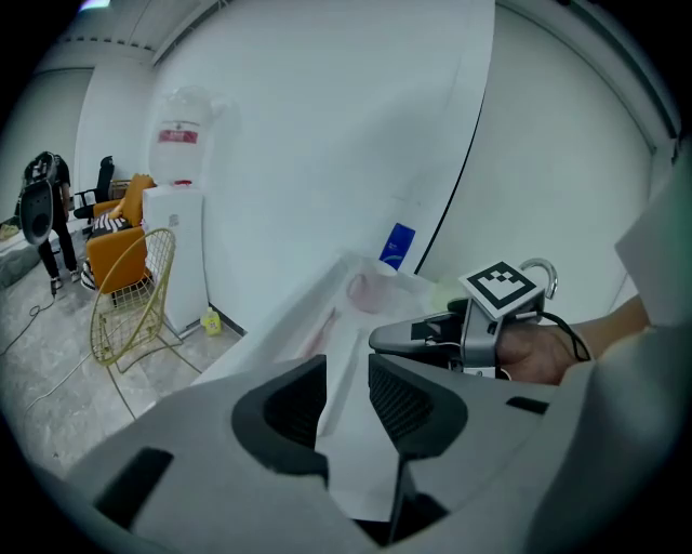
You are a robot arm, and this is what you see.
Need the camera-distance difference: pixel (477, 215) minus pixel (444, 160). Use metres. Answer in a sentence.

Pixel (477, 215) is farther from the camera than pixel (444, 160) by 0.132 meters.

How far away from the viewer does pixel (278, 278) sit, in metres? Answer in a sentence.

The camera is separated from pixel (278, 278) by 0.658 meters.

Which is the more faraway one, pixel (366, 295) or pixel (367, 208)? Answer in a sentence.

In terms of distance to the camera, between pixel (366, 295) and pixel (367, 208) the larger belongs to pixel (367, 208).

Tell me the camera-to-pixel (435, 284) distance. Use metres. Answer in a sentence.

Pixel (435, 284) is at a depth of 0.468 meters.

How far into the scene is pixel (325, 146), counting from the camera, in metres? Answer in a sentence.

Pixel (325, 146) lies at roughly 0.432 meters from the camera.

